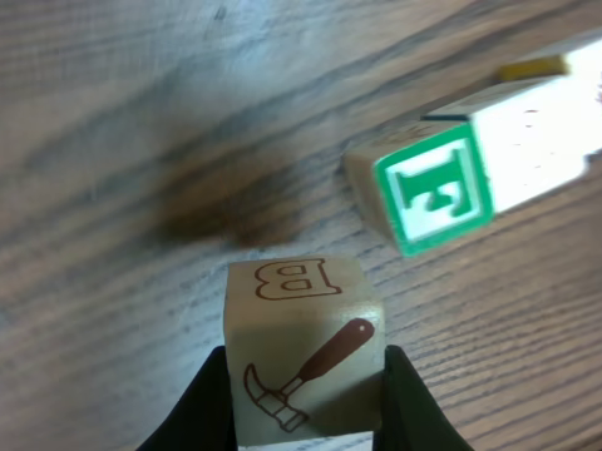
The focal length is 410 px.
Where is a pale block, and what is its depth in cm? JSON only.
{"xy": [304, 306], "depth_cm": 7.8}
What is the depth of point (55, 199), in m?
0.12
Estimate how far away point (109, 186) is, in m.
0.12
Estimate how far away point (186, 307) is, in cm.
13.7
